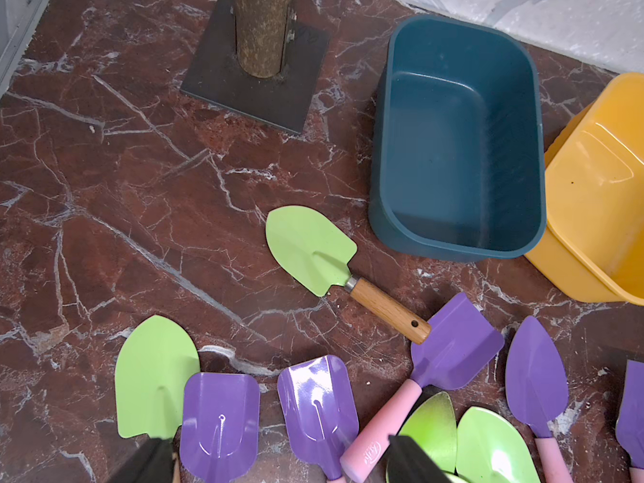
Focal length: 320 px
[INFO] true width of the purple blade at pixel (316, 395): 7 cm
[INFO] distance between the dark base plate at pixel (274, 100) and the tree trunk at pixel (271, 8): 9 cm
